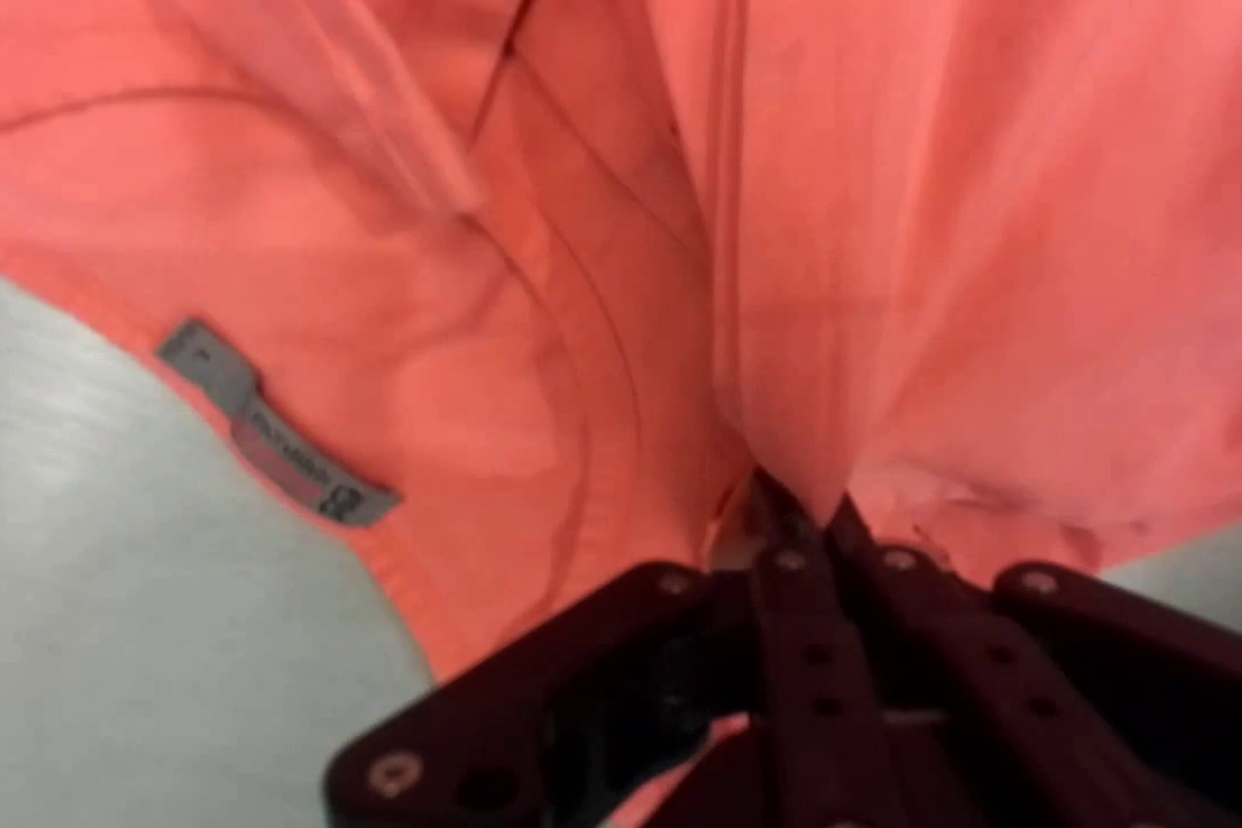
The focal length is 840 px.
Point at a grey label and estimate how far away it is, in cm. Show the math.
Position in the image: (292, 460)
Edge pixels: (168, 338), (373, 524)
Size in pixels = √((373 - 168)² + (524 - 338)²) = 277 px
Real size ≈ 6.4 cm
Distance = focal length × real size / size in pixels = 840 × 6.4 / 277 = 19.4 cm
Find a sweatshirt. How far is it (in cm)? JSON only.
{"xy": [805, 345], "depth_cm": 15.3}
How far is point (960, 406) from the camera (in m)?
0.183
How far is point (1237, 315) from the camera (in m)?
0.188
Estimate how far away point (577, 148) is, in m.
0.182
